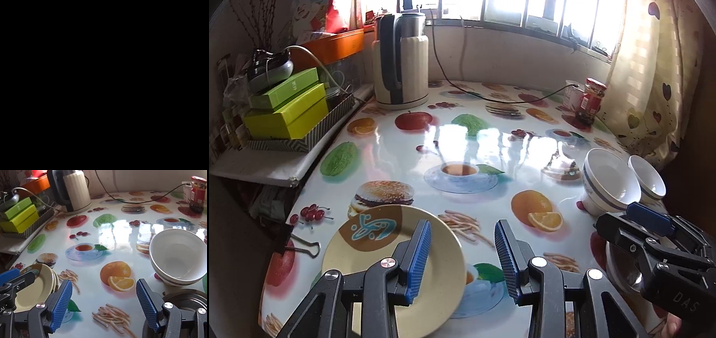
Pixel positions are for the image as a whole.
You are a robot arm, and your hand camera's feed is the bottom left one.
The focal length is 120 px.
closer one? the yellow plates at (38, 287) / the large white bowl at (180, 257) the large white bowl
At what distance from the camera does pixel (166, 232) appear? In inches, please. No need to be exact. 8 in
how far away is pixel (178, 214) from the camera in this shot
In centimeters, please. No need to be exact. 36 cm
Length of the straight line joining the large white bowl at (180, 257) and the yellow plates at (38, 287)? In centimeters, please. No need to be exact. 30 cm
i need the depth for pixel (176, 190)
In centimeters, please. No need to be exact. 50 cm
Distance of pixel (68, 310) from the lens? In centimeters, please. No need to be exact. 21 cm
